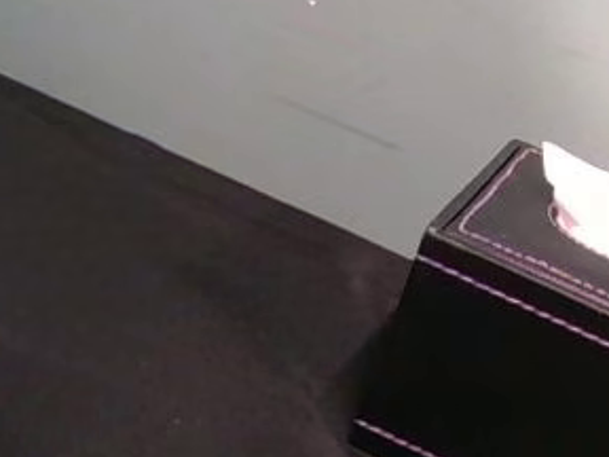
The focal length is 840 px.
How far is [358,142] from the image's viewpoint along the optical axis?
726 millimetres

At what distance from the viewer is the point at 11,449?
0.275 metres

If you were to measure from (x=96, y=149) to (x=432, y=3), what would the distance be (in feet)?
1.033

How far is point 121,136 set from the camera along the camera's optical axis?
488 mm

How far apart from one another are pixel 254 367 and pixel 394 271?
118 millimetres

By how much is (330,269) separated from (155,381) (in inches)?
4.99

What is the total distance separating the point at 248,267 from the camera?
1.318 ft

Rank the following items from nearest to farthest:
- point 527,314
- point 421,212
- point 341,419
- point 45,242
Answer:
point 527,314
point 341,419
point 45,242
point 421,212

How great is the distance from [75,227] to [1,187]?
45 millimetres

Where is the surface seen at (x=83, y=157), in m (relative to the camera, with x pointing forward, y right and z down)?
(0.458, -0.114, -0.037)

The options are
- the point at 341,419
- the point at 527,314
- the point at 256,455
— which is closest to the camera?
the point at 527,314

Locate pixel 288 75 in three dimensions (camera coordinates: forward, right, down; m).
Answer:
(0.736, -0.012, -0.132)

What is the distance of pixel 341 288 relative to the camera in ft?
1.325

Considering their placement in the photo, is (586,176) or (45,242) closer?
(586,176)

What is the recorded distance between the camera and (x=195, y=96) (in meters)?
0.787

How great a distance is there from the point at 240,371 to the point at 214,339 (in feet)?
0.069

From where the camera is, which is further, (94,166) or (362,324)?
(94,166)

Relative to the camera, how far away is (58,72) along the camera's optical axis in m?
0.850

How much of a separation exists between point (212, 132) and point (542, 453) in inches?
22.28

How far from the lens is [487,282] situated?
0.864 feet

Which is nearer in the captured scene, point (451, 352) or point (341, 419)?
point (451, 352)

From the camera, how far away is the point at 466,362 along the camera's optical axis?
0.910ft

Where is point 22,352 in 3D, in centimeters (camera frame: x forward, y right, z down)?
(31.6, -10.2, 4.6)
